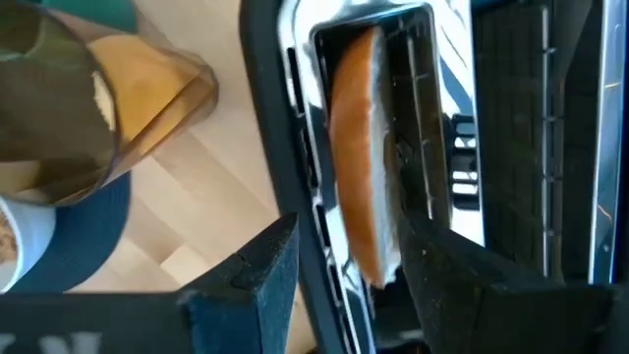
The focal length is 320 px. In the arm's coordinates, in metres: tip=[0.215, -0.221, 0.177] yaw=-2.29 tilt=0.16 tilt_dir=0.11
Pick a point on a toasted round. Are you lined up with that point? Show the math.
Toasted round: at (366, 147)
Going straight down, the gripper lands at: (344, 230)
Gap right in the image ≈ 0.006 m
Gap up in the image ≈ 0.030 m
Image right, in the arm's axes = (cos(yaw), sin(yaw)) = (cos(-2.29), sin(-2.29)) = (-0.659, -0.752)
Image up, in the arm's axes = (-sin(yaw), cos(yaw)) = (0.752, -0.659)
Move = gap right × image right + gap up × image up = 0.006 × (-0.659, -0.752) + 0.030 × (0.752, -0.659) = (0.019, -0.024) m
Target = tip + move = (0.215, -0.221) + (0.019, -0.024) = (0.234, -0.245) m
Distance to move = √(0.019² + (-0.024)²) = 0.031 m
Lined up (within 0.02 m)? 0.031 ≥ 0.02, so no
